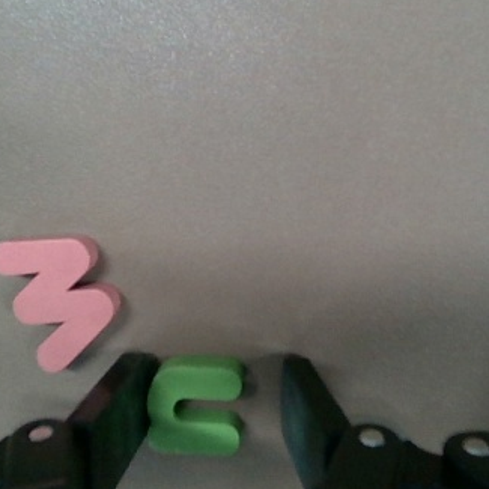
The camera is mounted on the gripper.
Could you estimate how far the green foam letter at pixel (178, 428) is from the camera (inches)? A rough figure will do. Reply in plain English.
Seen from the camera, the green foam letter at pixel (178, 428) lies at a depth of 6 inches.
